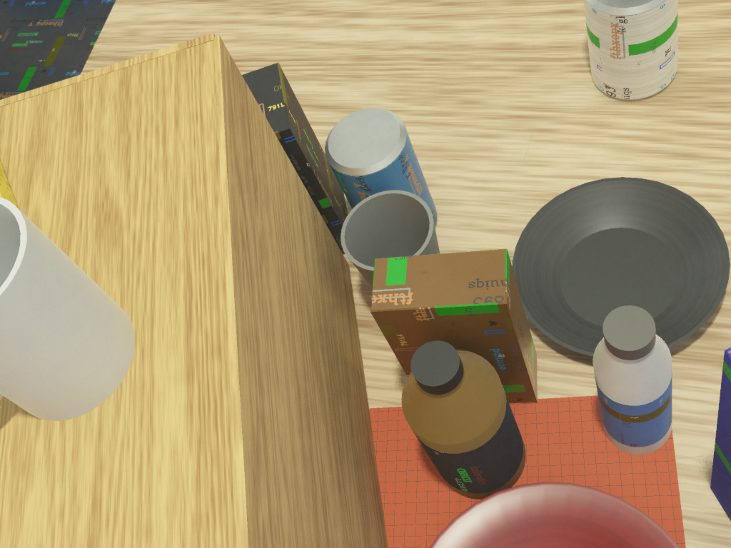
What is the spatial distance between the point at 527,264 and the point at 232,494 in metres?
0.393

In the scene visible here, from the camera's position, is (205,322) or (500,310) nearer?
(205,322)

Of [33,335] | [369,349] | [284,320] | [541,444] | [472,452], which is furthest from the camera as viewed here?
[369,349]

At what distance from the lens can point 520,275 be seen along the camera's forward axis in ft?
2.432

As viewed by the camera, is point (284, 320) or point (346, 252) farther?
point (346, 252)

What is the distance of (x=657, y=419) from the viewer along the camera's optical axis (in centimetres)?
61.7

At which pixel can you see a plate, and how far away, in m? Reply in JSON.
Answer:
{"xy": [620, 261], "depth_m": 0.744}

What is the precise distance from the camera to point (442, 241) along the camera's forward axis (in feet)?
2.640

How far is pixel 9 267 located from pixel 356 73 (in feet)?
1.753

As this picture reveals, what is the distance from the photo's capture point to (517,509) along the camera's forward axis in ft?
2.146

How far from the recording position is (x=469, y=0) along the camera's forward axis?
3.090 feet

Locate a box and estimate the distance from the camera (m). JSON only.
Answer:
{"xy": [457, 312], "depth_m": 0.590}

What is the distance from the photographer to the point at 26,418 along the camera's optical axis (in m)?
0.475

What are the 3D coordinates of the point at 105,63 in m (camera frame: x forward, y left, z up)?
(1.048, 0.291, 0.236)

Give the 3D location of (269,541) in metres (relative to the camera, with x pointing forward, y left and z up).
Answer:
(0.436, 0.045, -0.125)

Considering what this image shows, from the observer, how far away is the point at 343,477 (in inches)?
23.81

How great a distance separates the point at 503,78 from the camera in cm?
87.8

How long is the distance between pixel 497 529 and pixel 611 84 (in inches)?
15.67

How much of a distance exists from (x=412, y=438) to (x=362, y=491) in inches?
3.37
